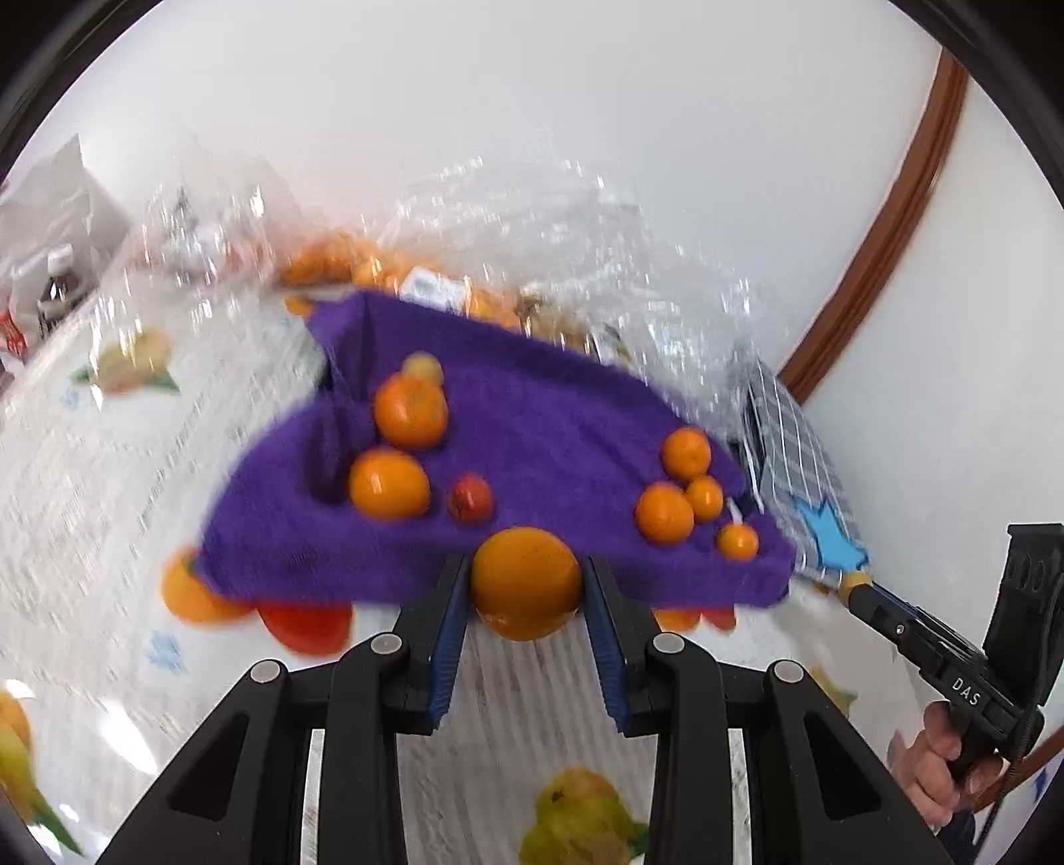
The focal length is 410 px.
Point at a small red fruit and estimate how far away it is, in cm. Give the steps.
Location: (472, 498)
Opposite edges: (471, 473), (471, 523)
Apparent span = 523 − 473 = 50 px
Physical span ≈ 2.4 cm
Distance from the camera = focal length × physical span ÷ apparent span = 410 × 2.4 ÷ 50 = 19.7 cm
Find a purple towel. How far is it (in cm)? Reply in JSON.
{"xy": [546, 426], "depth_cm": 30.2}
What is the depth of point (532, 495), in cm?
24.1
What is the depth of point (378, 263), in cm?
33.1
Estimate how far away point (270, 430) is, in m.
0.150
